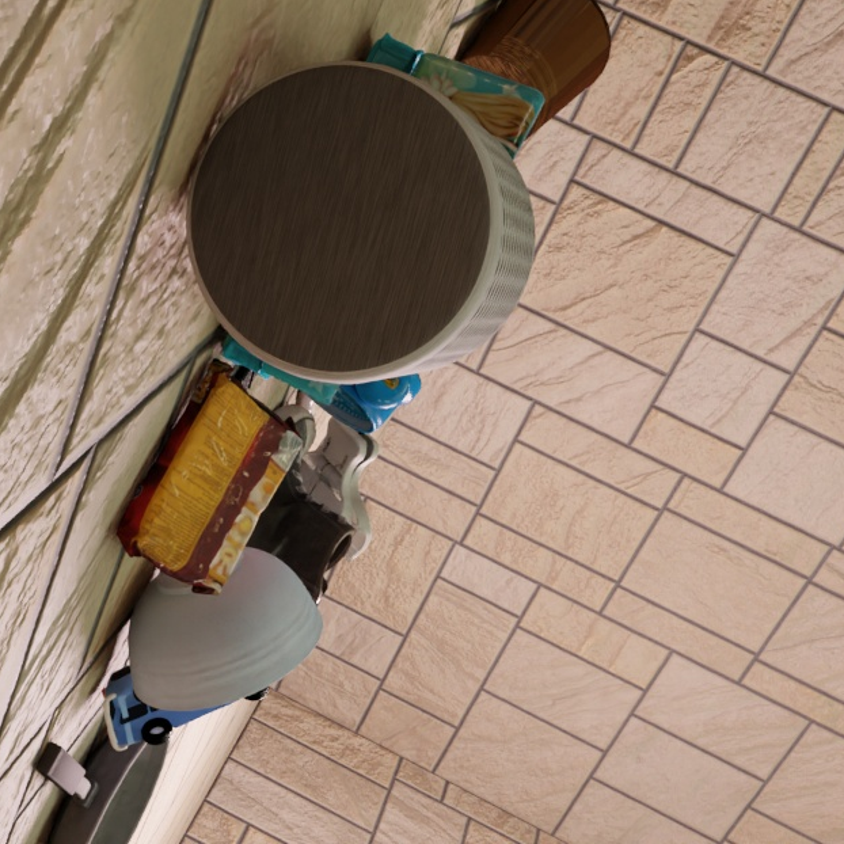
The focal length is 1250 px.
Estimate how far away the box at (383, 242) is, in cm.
77.6
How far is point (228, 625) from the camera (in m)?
0.888
